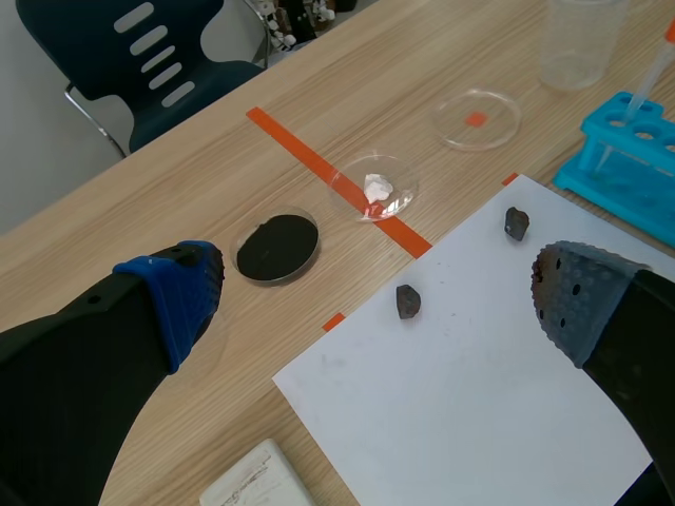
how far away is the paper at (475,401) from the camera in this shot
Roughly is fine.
30 centimeters
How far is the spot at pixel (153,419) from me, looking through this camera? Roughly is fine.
34 centimeters
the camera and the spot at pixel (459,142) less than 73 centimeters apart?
Yes
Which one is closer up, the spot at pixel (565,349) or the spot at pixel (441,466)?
The spot at pixel (565,349)
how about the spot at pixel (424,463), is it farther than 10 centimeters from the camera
Yes
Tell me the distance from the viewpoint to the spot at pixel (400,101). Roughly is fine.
50 centimeters
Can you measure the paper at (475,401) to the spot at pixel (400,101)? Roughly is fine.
36 centimeters
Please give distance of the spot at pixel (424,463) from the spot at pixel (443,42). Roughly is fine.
51 centimeters
